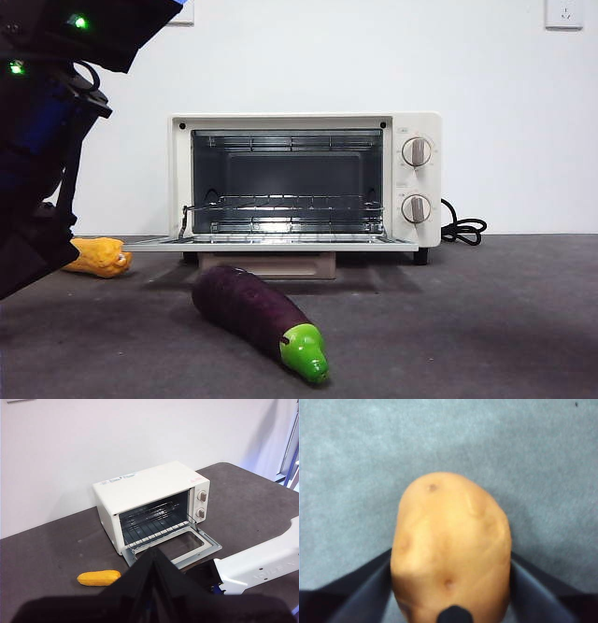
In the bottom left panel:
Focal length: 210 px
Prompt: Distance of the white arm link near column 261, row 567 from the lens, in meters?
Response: 0.399 meters

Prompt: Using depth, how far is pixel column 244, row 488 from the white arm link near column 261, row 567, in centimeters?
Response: 70.3 centimeters

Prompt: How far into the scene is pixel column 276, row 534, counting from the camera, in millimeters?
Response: 772 millimeters

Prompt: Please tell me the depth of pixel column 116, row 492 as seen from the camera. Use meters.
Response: 0.676 meters

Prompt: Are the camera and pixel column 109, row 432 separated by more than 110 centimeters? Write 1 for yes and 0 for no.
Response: 0

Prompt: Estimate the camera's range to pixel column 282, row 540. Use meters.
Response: 0.400 meters

